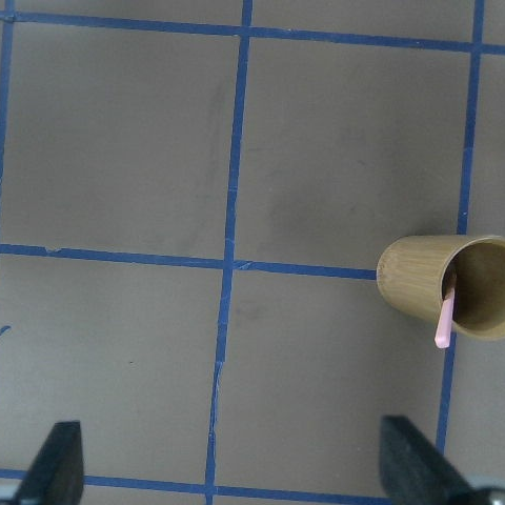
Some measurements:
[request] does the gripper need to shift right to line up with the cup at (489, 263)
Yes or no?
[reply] yes
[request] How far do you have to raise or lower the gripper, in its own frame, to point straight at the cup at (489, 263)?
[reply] 0.9 in up.
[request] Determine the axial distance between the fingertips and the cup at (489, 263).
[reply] 10.7 in.
